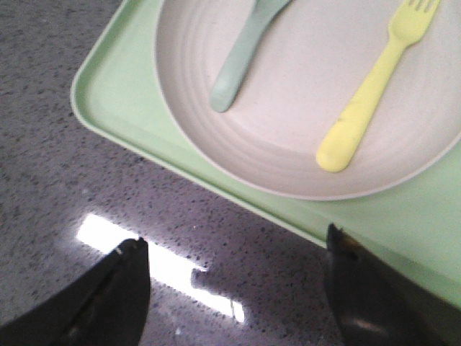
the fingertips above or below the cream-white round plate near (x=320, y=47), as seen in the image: below
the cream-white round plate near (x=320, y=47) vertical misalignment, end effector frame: up by 5.9 cm
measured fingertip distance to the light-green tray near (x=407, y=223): 16.9 cm
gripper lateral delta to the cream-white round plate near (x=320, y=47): right by 6.6 cm
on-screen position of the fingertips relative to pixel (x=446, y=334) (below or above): above
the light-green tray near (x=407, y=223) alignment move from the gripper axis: right by 11.6 cm, down by 5.0 cm
